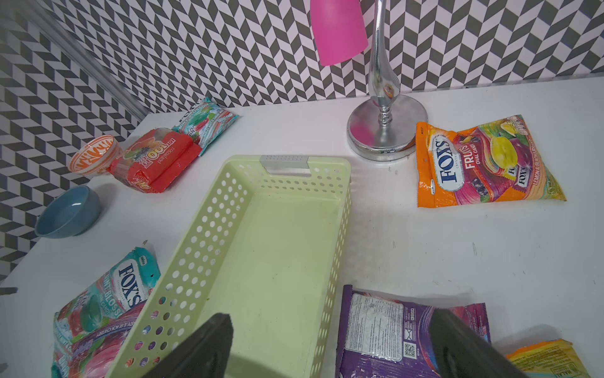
Camera-to-spot at pixel <526, 166> range?
a. 13.7 cm
b. 28.6 cm
c. 3.2 cm
d. 6.6 cm
b
What's the length of the vector from the spot at pixel <257, 31> to the spot at pixel <92, 125>?
a. 89.6 cm
b. 56.6 cm
b
Which is at less depth: the spot at pixel <257, 31> or the spot at pixel <92, 125>?
a. the spot at pixel <257, 31>
b. the spot at pixel <92, 125>
a
Camera distance of the spot at pixel <529, 304>?
a. 23.2 cm
b. 13.1 cm
a
Find the depth of the spot at pixel <355, 131>.
a. 68.2 cm
b. 39.8 cm
c. 23.2 cm
d. 13.5 cm
b
Range to the spot at pixel <127, 273>?
a. 22.8 cm
b. 9.0 cm
c. 14.4 cm
d. 36.2 cm
d
How far away from the viewer does the spot at pixel <478, 269> sit?
a. 13.2 cm
b. 26.0 cm
c. 18.5 cm
d. 9.4 cm
b
Please give distance of the spot at pixel <478, 269> from the spot at pixel <526, 166>.
a. 15.1 cm
b. 22.9 cm
c. 9.9 cm
a
